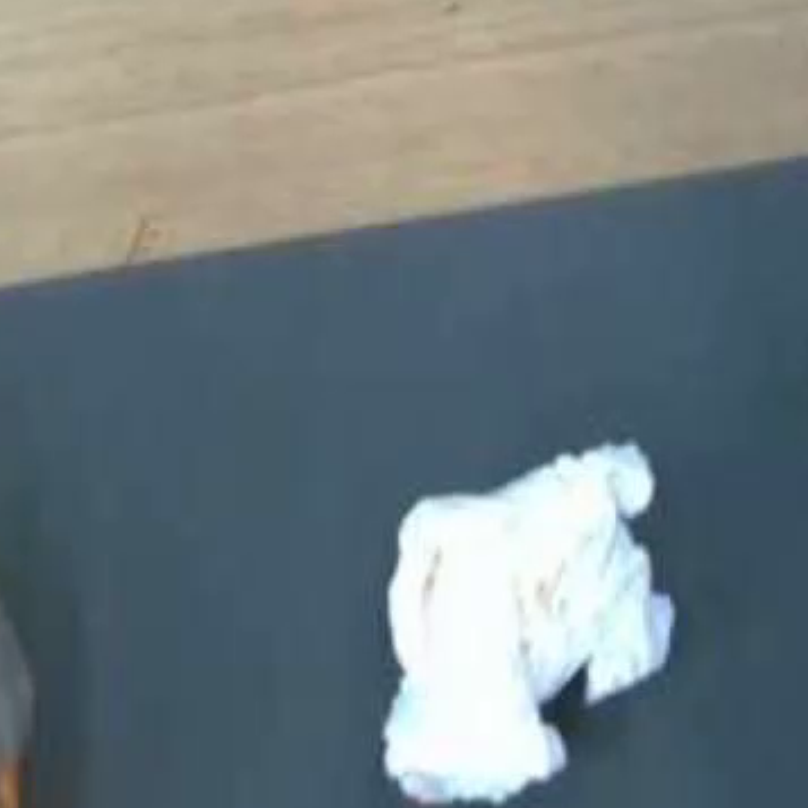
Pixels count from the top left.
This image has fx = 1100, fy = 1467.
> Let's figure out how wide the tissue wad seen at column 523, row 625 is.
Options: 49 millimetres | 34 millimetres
49 millimetres
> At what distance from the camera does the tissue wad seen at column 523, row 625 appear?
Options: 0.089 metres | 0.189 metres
0.189 metres
